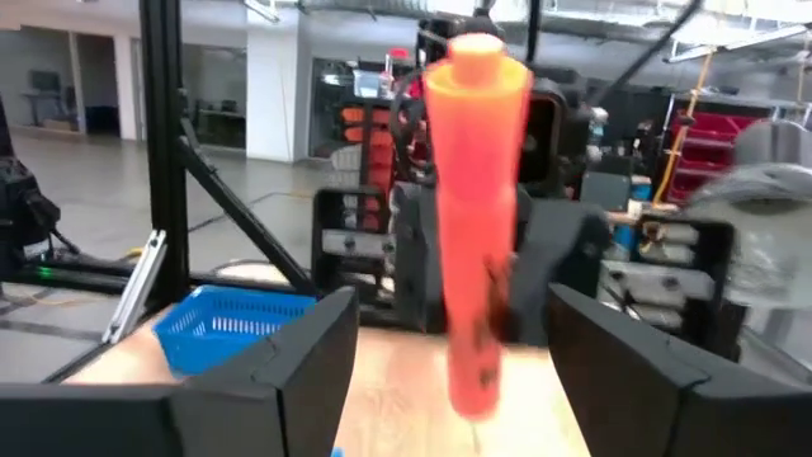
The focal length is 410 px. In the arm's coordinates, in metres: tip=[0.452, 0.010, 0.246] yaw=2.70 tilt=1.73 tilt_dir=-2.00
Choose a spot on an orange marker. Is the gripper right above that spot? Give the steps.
Orange marker: at (477, 83)
Spot straight below the gripper: (447, 299)
Error right in the image ≈ -0.002 m
Error up in the image ≈ -0.014 m, after correcting for the viewing angle (in raw pixels, the point is above the landing spot)
Image right, in the arm's axes = (cos(yaw), sin(yaw)) = (cos(2.70), sin(2.70)) = (-0.904, 0.427)
Image up, in the arm's axes = (-sin(yaw), cos(yaw)) = (-0.427, -0.904)
Move = error right × image right + error up × image up = -0.002 × (-0.904, 0.427) + (-0.014) × (-0.427, -0.904) = (0.008, 0.012) m
Target = tip + move = (0.452, 0.010) + (0.008, 0.012) = (0.460, 0.022) m
Length of the move = √(0.008² + 0.012²) = 0.014 m
Lined up (within 0.02 m)? 0.014 < 0.02, so yes
